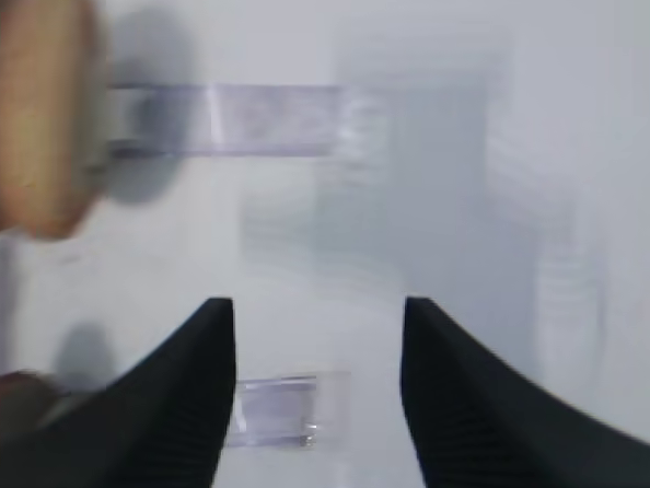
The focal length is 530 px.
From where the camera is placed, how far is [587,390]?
29.7cm

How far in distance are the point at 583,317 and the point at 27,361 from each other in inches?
11.15

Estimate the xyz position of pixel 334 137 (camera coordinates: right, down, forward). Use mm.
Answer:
(5, -52, 258)

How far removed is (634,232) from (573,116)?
0.229 feet

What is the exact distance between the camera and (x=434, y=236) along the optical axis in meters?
0.272

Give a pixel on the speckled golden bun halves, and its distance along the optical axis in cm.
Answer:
[26,120], 16.1 cm

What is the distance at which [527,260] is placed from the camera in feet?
0.917

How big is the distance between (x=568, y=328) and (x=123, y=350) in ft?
0.755

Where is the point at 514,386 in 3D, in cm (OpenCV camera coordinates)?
(2.9, 2.2, 8.3)

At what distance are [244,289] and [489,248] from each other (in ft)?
0.416

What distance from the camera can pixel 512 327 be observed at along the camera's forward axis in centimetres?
28.5

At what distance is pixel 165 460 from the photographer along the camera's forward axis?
0.068 meters

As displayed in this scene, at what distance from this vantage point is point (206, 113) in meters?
0.249

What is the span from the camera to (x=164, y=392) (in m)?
0.079

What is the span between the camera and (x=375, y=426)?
0.288 m

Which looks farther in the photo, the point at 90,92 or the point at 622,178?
the point at 622,178

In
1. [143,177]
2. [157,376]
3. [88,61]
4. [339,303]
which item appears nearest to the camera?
[157,376]

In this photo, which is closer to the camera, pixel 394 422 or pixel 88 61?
pixel 88 61
